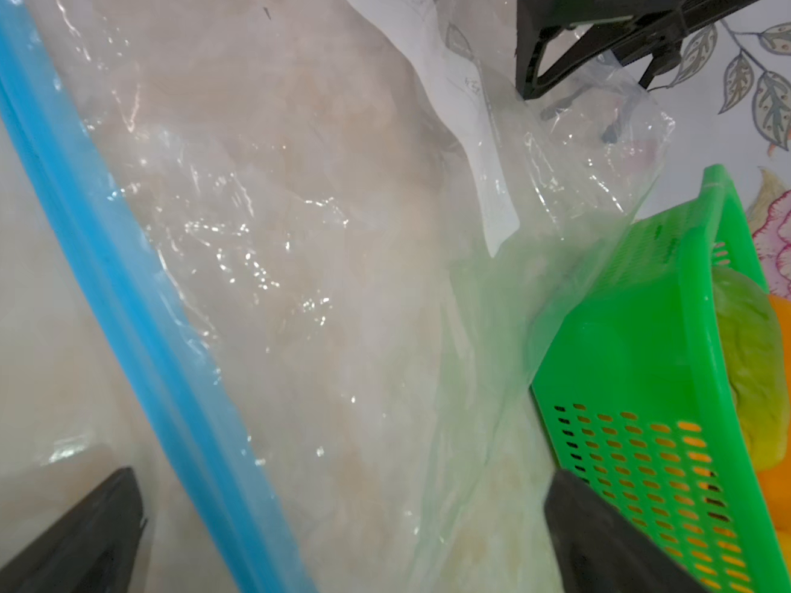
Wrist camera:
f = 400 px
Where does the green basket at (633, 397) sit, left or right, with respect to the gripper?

Right.

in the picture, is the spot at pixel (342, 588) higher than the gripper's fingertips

No.

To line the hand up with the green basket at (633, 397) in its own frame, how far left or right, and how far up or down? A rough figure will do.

Right: 14 cm, then down: 5 cm.

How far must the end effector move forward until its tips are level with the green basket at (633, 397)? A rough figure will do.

9 cm.

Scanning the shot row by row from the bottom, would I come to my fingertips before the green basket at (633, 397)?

Yes.

